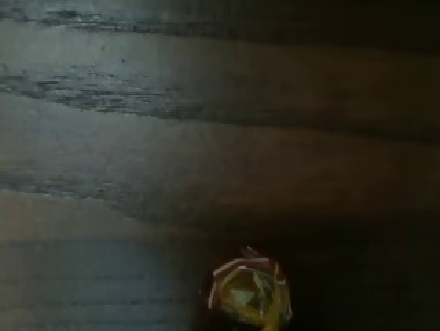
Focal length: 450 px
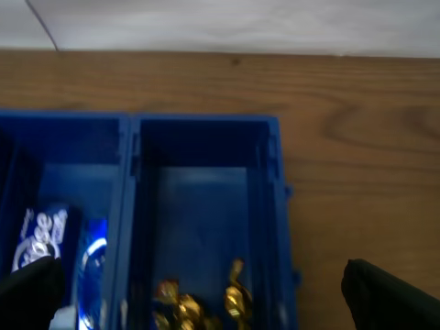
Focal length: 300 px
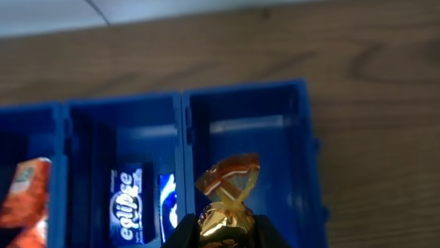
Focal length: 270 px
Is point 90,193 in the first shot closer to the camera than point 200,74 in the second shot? yes
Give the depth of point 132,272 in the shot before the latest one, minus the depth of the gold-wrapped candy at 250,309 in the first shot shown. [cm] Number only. 9.2
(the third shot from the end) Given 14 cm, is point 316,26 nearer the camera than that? yes
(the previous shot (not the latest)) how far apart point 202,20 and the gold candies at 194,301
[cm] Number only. 24.6
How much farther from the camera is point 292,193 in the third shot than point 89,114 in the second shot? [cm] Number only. 6.3
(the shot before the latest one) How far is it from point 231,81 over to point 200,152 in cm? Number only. 11.0
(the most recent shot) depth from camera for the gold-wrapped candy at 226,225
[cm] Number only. 7.9
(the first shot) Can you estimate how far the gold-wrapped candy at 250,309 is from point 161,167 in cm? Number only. 3.0
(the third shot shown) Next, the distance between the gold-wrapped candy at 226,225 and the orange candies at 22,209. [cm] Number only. 26.3
